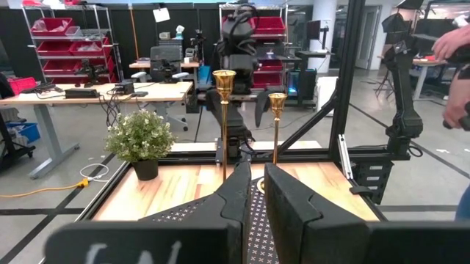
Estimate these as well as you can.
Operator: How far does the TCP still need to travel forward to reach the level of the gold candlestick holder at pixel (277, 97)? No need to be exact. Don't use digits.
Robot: thirty-nine centimetres
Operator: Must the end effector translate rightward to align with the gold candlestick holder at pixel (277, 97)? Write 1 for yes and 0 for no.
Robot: 1
